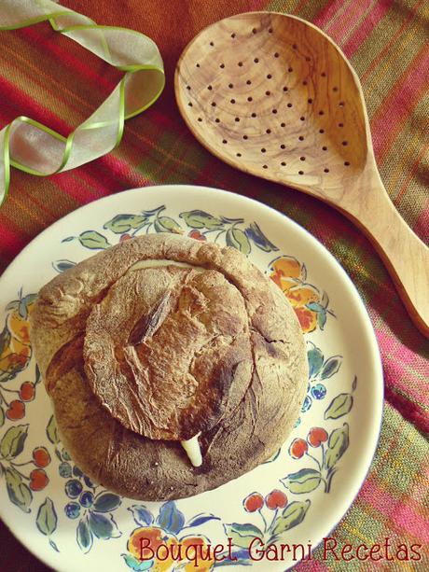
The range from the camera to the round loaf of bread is 491 millimeters.
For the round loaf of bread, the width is 150 millimeters.
